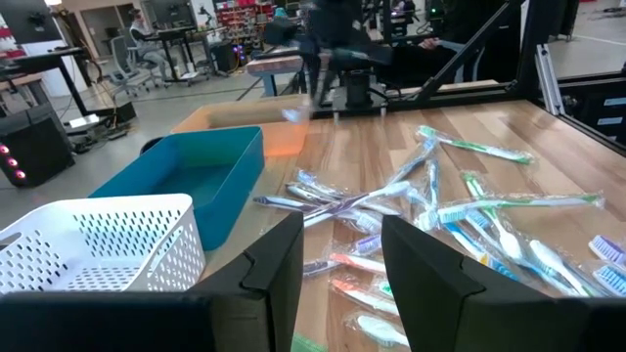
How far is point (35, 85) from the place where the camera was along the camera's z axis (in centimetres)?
323.9

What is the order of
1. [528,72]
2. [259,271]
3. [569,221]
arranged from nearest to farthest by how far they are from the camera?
[259,271] < [569,221] < [528,72]

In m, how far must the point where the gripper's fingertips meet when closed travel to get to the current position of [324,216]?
0.298

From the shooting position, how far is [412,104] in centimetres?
72.9

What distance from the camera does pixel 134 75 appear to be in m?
4.777

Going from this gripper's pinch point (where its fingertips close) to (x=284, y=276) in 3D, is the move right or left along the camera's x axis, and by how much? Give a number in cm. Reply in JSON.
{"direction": "left", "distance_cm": 1.7}

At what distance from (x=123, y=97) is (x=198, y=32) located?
1442 mm

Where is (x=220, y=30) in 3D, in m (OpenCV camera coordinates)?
(-1.419, -2.225, 4.730)

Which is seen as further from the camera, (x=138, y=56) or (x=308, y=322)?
(x=138, y=56)

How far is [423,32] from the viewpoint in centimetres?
182.8

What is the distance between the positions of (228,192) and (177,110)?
4.005 m

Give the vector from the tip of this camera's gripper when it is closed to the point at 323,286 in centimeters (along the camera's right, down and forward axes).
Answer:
(-0.2, 8.8, 20.7)

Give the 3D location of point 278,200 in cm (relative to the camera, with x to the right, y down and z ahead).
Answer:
(-5.2, 3.2, 45.1)

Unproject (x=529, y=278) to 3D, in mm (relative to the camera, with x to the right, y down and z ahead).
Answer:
(196, 91, 285)

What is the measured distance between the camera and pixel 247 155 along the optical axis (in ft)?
1.582

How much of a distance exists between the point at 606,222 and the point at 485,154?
191 millimetres

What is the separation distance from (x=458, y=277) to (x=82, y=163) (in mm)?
3798

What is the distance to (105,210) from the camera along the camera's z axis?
35.7cm

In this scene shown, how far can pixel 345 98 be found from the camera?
77.5 cm

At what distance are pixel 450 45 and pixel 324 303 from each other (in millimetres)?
1854

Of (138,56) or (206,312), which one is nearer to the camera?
(206,312)

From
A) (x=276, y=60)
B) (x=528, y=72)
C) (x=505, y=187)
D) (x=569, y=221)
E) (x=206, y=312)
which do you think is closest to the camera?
(x=206, y=312)

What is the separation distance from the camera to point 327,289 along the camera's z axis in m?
0.312

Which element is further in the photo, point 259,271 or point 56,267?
point 56,267

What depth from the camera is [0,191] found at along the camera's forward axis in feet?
8.955

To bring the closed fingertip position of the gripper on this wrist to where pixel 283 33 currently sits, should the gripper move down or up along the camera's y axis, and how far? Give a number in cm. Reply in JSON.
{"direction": "up", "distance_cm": 22.0}

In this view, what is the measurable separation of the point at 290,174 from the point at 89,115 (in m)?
4.071
